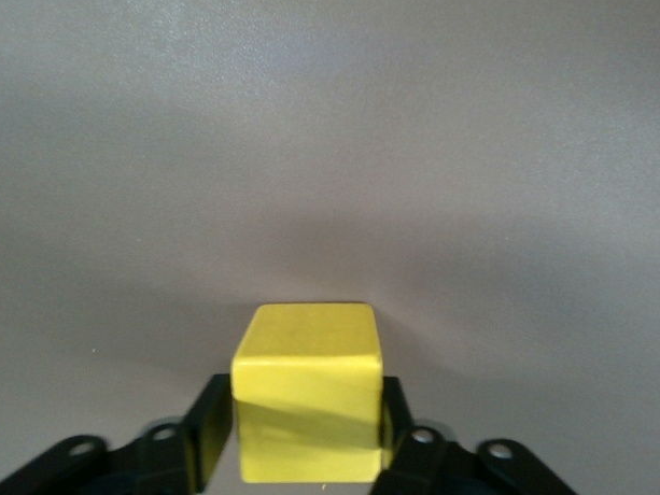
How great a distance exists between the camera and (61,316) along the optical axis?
0.623 feet

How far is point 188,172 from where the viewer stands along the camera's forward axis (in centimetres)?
17.2

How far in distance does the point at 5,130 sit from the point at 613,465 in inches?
12.14

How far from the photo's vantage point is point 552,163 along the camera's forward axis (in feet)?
0.54

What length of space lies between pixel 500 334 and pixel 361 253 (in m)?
0.07

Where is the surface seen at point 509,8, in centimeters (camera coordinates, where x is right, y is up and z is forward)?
(6.6, 8.9, 15.1)

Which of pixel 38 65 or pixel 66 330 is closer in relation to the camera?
pixel 38 65

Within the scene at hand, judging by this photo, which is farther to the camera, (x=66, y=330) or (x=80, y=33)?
(x=66, y=330)

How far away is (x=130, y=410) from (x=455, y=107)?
0.20 meters

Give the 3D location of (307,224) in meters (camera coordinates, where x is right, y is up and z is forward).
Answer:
(-0.009, 0.010, 0.174)

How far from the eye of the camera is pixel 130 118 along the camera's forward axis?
167 millimetres

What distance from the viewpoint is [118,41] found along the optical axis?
6.33 inches

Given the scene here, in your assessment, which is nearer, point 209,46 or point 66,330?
point 209,46

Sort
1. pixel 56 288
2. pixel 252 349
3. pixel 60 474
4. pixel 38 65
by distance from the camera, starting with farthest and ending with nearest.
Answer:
1. pixel 56 288
2. pixel 38 65
3. pixel 252 349
4. pixel 60 474

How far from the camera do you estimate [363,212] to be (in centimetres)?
17.2

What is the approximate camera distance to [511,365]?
0.18 m

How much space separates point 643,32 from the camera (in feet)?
0.50

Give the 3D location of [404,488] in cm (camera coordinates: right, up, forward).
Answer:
(1.6, -5.1, 8.8)

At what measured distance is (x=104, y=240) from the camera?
7.09 inches

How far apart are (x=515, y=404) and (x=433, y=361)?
0.04 meters

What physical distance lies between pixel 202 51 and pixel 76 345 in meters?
0.14

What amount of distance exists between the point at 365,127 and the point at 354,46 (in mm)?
30

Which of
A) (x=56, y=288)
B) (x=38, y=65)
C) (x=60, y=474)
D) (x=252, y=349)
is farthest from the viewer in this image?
(x=56, y=288)
